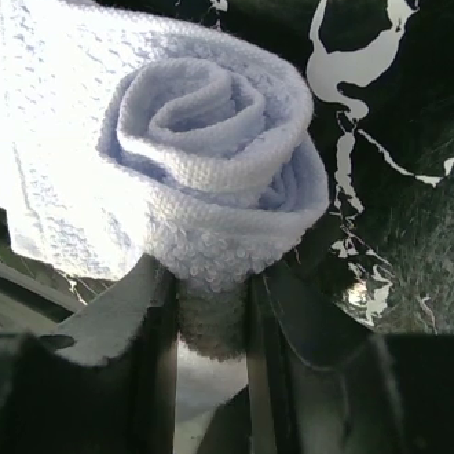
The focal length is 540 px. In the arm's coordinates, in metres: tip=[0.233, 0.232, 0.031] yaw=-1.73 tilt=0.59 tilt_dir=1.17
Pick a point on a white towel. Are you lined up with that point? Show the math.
White towel: at (135, 132)
Spot straight below the gripper: (255, 188)
Gap right in the image ≈ -0.006 m
Gap up in the image ≈ 0.047 m
Image right, in the arm's axes = (cos(yaw), sin(yaw)) = (cos(-1.73), sin(-1.73)) = (-0.159, -0.987)
Image up, in the arm's axes = (-sin(yaw), cos(yaw)) = (0.987, -0.159)
Move = gap right × image right + gap up × image up = -0.006 × (-0.159, -0.987) + 0.047 × (0.987, -0.159) = (0.047, -0.002) m
Goal = tip + move = (0.233, 0.232) + (0.047, -0.002) = (0.280, 0.230) m
Distance to move = √(0.047² + (-0.002)²) = 0.047 m
Lined up (within 0.02 m)? 0.047 ≥ 0.02, so no
